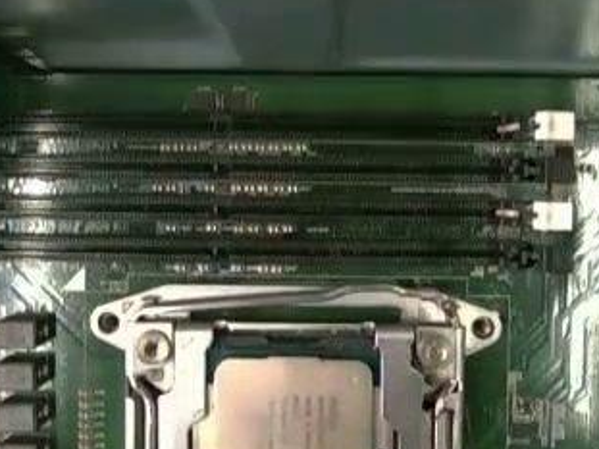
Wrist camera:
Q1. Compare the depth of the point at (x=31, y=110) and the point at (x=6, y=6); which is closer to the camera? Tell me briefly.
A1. It looks like the point at (x=6, y=6) is nearer.

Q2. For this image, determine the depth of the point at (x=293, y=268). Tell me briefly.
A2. The depth is 0.193 m.

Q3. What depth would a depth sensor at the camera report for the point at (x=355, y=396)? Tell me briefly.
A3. 0.188 m or so.

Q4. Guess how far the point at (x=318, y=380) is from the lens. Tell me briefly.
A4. 0.188 m or so.

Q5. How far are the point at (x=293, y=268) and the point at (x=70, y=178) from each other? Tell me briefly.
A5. approx 0.061 m

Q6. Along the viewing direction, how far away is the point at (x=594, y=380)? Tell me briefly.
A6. 0.194 m from the camera.

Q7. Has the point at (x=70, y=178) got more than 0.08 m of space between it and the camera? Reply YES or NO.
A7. YES

